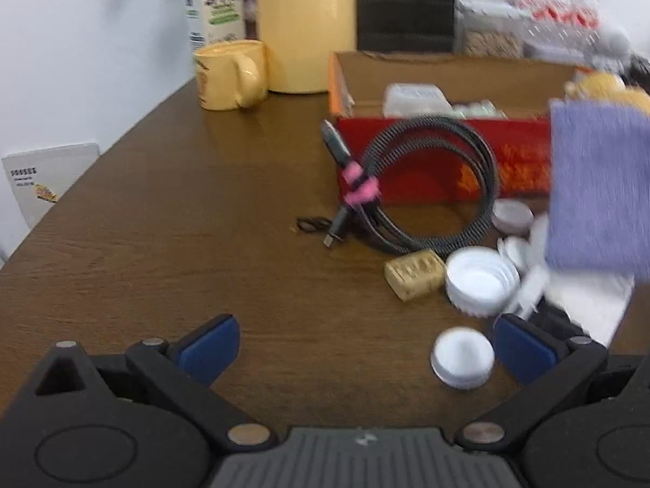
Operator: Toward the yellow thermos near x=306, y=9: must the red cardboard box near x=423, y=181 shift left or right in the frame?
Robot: Left.
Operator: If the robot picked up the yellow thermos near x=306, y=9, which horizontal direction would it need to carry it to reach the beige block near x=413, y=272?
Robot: Right.
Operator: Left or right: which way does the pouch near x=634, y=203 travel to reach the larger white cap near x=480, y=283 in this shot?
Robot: Left.
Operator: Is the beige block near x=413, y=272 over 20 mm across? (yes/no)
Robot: Yes.
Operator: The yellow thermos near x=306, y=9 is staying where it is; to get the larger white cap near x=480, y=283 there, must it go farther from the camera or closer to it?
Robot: Farther.
